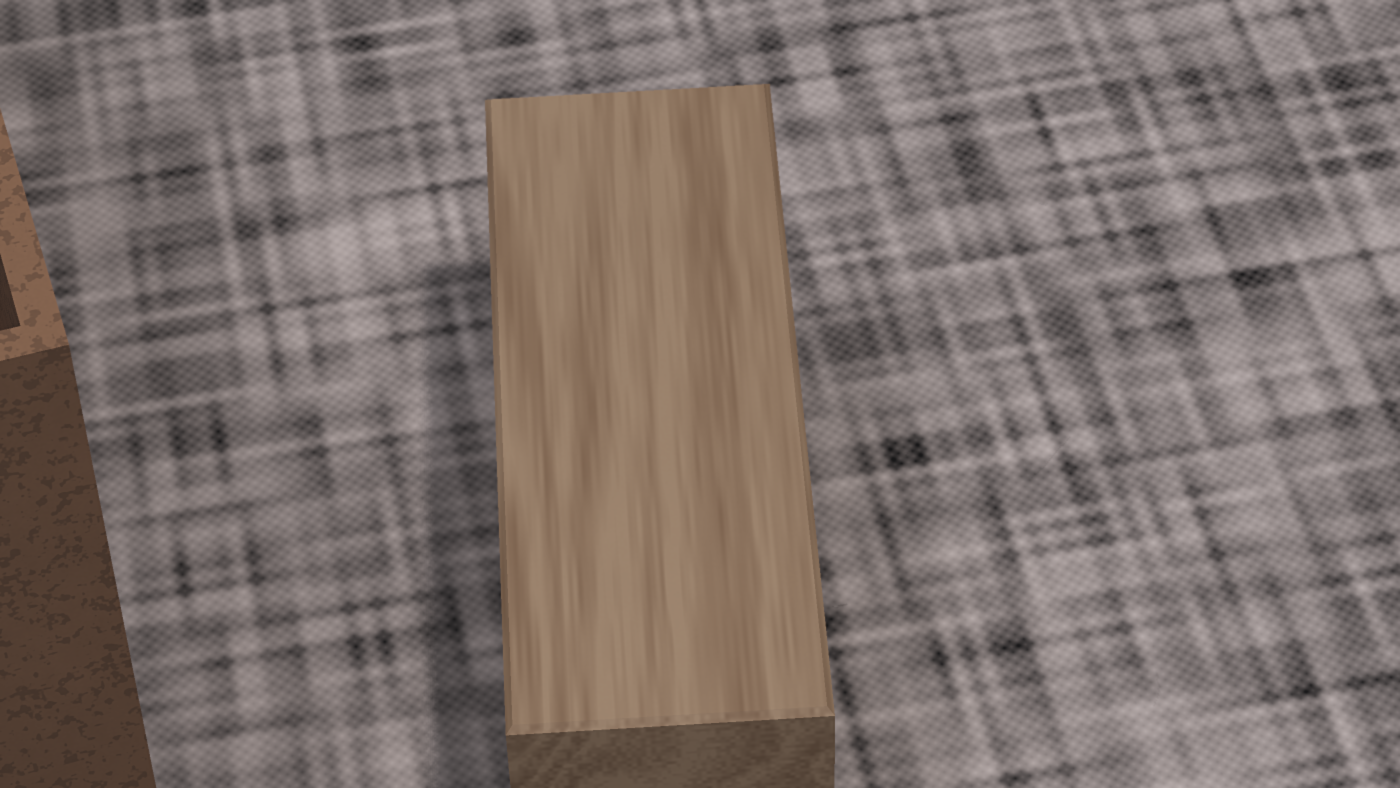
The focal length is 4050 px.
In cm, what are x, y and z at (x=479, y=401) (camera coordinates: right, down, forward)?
(-4.7, 0.2, 85.8)

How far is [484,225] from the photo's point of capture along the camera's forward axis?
89.4 cm

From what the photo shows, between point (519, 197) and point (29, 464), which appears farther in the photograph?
point (519, 197)

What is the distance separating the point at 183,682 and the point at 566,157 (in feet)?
0.426

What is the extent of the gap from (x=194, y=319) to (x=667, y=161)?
0.135 metres

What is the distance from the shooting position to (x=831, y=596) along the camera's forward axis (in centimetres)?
81.9

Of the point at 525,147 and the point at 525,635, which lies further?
the point at 525,147

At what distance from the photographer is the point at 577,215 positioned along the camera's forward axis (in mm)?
783

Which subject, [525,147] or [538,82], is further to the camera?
[538,82]

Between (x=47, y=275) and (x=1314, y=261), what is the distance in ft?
1.095

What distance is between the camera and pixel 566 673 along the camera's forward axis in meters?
0.706

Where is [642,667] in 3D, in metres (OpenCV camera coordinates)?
(-0.010, 0.048, 0.707)

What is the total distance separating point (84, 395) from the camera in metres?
0.861

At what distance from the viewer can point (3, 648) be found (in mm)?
682

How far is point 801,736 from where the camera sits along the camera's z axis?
0.704 meters

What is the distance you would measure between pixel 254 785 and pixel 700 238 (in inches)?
5.42

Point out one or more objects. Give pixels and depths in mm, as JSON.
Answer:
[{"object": "block", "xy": [652, 448], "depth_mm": 742}]

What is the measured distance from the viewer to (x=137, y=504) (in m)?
0.840
